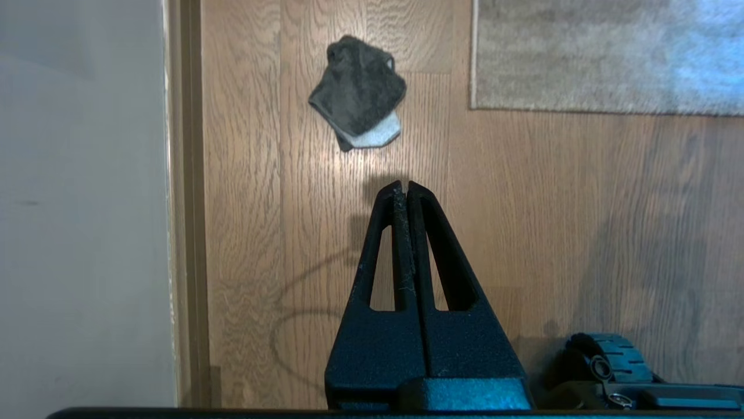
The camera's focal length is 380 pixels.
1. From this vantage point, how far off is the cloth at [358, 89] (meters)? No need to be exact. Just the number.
0.52
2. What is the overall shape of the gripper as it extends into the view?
The gripper has a tapered, roughly triangular shape that narrows towards its tip.
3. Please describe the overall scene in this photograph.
The photograph looks down on a wooden floor, with a black two-fingered gripper extending in from the bottom edge. A crumpled dark grey and pale cloth bundle lies on the floor beyond the gripper, and part of a greyish rug is visible at the upper right. A plain pale surface with a strip of trim runs along the left side, and a dark wheeled object appears at the lower right.
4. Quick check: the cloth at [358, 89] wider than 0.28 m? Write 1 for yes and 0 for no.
0
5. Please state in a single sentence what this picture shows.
The picture shows a black gripper above a wooden floor on which a small bundle of grey fabric lies near a rug.
